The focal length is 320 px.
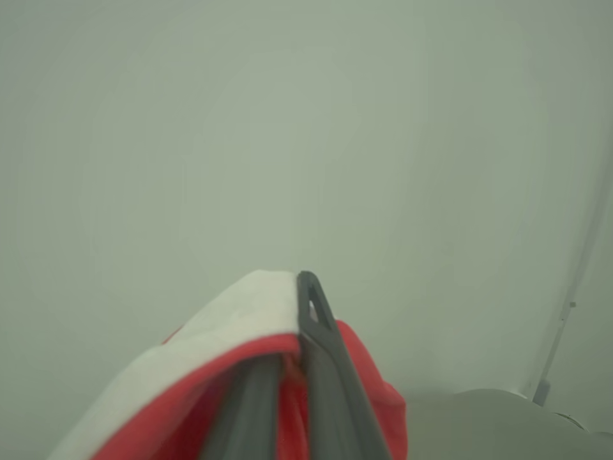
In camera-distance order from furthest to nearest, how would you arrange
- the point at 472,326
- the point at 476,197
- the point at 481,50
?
the point at 472,326 > the point at 476,197 > the point at 481,50

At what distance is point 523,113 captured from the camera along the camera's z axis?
1.883 ft

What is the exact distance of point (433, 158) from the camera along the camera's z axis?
1.790ft

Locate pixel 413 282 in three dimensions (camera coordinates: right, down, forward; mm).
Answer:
(208, 105, 626)

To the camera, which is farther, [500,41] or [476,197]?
[476,197]

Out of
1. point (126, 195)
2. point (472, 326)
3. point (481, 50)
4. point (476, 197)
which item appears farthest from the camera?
point (472, 326)

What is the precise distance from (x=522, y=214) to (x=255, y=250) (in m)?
0.57

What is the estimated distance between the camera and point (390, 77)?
48.1 centimetres

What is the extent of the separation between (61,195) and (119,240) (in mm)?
94

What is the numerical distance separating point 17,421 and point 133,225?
36.5 cm

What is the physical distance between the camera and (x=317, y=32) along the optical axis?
42.8cm

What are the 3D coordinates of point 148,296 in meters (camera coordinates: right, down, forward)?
(-0.246, 0.105, 0.469)

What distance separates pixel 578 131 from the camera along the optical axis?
0.64 m

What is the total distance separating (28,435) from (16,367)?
12.9 cm

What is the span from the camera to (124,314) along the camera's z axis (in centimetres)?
46.8

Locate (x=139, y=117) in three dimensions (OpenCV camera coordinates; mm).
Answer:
(-223, -149, 401)

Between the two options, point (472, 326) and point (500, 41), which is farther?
point (472, 326)

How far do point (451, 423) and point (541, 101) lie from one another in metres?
0.59

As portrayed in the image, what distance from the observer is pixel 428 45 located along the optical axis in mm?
482

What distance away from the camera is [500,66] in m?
0.53

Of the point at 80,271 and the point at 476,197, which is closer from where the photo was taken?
the point at 80,271

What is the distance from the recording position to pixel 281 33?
16.39 inches

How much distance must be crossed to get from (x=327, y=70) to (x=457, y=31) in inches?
8.81
